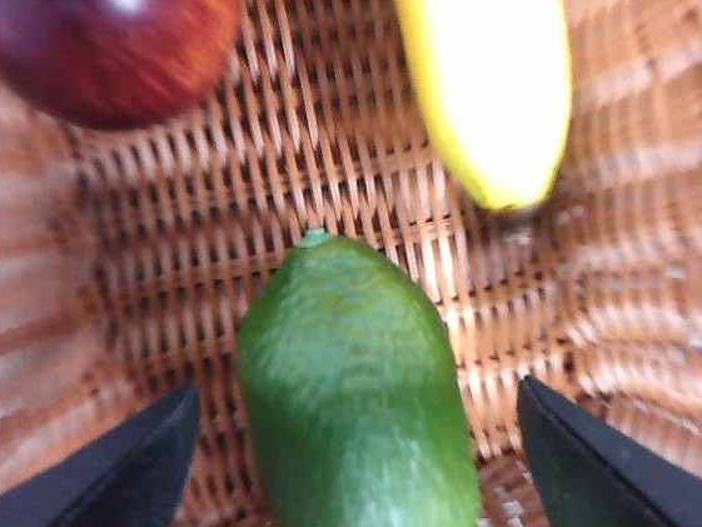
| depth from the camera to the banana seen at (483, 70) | 13.4 cm |
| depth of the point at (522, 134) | 13.5 cm |
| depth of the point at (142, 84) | 12.4 cm |
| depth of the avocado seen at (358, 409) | 11.8 cm |
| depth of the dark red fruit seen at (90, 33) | 11.3 cm |
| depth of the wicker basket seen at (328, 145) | 17.3 cm |
